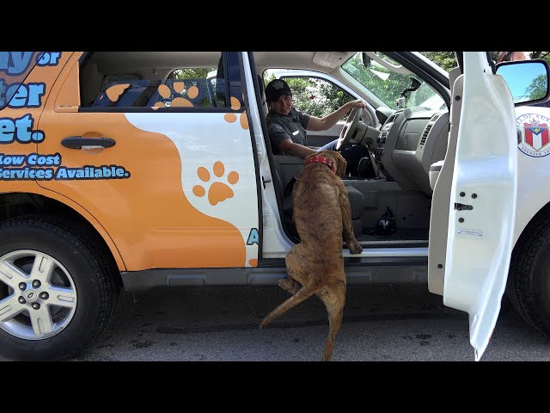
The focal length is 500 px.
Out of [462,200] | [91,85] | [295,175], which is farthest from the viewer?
[295,175]

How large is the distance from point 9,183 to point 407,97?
10.0 feet

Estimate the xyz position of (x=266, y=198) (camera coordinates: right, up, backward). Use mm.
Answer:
(-48, 48, -2926)

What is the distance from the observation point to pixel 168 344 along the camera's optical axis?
329 centimetres

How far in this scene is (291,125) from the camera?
13.6ft

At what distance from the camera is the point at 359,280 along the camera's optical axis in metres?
2.99

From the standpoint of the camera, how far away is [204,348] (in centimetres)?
322

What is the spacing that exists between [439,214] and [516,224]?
20.2 inches

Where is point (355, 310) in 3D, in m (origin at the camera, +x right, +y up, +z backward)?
(0.60, -0.78, -3.78)

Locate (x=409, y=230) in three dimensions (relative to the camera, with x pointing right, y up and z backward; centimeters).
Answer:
(99, -17, -371)

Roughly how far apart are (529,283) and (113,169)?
8.05 ft

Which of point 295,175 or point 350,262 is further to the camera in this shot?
point 295,175

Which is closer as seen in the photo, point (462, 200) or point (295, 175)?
point (462, 200)

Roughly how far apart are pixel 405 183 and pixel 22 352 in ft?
9.29

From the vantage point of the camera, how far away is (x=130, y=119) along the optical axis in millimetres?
2758

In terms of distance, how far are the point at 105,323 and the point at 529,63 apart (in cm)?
281

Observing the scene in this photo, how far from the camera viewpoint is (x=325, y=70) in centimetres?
470

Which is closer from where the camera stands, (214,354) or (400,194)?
(214,354)

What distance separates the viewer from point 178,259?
2881 mm

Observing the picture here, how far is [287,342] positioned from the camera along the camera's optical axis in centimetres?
329

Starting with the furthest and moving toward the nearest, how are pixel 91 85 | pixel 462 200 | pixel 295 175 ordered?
pixel 295 175 > pixel 91 85 > pixel 462 200

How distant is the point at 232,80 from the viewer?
2.88 m

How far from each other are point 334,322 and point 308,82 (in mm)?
3443
